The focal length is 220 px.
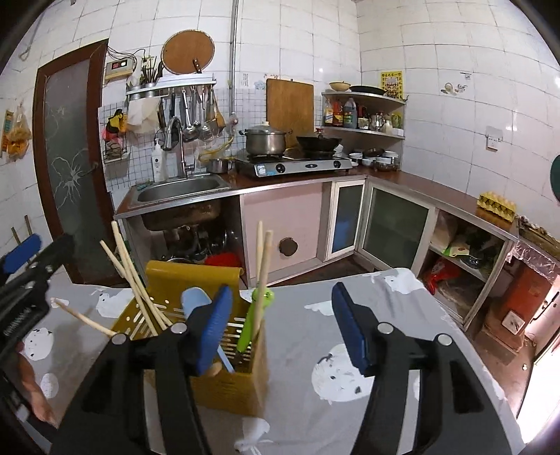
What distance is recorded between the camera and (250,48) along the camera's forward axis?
116.0 cm

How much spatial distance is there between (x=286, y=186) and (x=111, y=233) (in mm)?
1300

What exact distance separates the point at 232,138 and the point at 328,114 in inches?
34.53

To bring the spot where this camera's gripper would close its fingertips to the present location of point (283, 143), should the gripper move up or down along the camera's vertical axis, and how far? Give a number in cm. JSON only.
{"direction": "up", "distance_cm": 54.7}

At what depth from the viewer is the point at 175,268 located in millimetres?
194

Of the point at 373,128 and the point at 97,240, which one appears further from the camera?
the point at 373,128

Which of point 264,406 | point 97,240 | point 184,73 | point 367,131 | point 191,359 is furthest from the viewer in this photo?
point 367,131

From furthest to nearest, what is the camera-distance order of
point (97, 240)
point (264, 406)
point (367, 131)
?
point (367, 131) → point (97, 240) → point (264, 406)

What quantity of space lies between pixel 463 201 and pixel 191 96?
1834 mm

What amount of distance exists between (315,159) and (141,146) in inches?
45.15

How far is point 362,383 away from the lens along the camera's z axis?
218 millimetres

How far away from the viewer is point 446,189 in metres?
1.203

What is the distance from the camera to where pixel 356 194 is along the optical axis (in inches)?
56.09

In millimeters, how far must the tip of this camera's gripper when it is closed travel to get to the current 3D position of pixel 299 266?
1391

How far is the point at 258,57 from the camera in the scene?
4.016 feet

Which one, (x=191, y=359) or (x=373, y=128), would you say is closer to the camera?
(x=191, y=359)

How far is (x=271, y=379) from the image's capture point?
23.4 centimetres

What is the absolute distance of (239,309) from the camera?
0.200 metres

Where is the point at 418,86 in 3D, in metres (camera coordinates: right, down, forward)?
(1.159, -1.207, 1.230)

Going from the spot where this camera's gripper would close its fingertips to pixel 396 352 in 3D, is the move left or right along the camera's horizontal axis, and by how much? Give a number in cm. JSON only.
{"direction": "right", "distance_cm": 3.9}

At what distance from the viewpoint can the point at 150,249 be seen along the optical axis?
4.024 feet

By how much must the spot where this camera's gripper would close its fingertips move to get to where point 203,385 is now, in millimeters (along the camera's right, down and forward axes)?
(-71, 106, 20)

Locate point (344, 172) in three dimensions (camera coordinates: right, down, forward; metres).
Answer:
(0.431, -0.384, 1.372)

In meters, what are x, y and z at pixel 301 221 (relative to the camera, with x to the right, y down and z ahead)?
(0.128, -0.053, 1.351)

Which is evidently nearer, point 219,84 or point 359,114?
point 219,84

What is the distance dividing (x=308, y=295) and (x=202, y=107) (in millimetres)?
1334

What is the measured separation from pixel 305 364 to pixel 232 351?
0.103 metres
